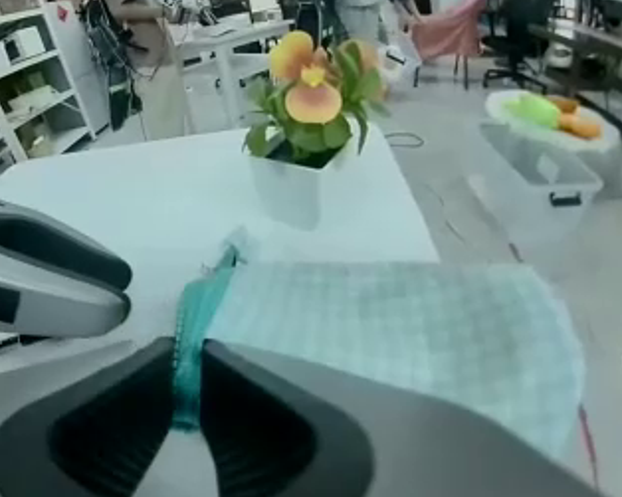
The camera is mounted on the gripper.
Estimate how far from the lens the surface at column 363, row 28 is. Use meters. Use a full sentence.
The camera is separated from the surface at column 363, row 28 by 1.213 m.
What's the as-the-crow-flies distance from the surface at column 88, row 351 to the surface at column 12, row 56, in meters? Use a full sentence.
The surface at column 88, row 351 and the surface at column 12, row 56 sit about 2.927 m from each other.
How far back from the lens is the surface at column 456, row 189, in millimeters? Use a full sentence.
In this image, the depth of the surface at column 456, row 189 is roughly 1634 mm.
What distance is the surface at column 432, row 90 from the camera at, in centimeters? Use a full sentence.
The distance between the lens and the surface at column 432, row 90 is 268.3 cm.
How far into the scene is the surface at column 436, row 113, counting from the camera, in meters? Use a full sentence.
From where the picture was taken, the surface at column 436, row 113 is about 2.289 m away.
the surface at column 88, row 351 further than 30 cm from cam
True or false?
False
